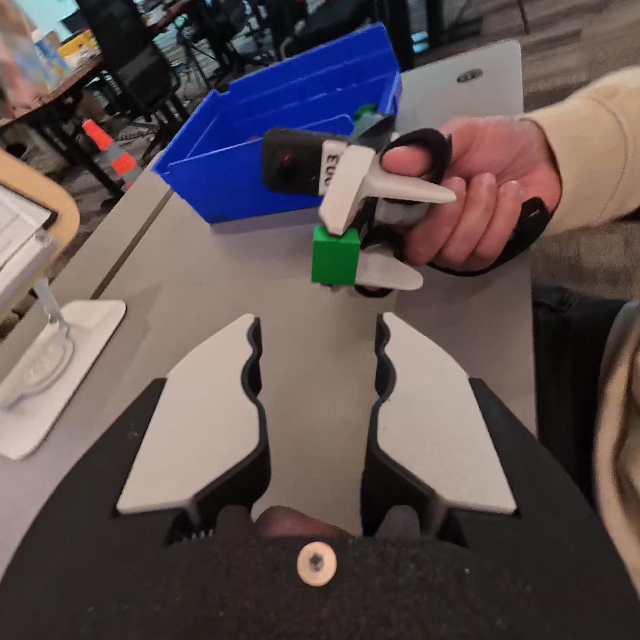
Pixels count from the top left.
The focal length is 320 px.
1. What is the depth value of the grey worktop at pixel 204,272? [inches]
17.5 inches
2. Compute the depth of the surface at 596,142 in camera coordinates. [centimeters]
21.9 centimeters
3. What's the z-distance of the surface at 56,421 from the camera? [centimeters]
37.6 centimeters
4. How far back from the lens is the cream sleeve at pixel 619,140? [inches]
8.6 inches
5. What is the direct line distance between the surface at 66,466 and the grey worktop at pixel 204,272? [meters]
0.268 meters
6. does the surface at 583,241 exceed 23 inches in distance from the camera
yep
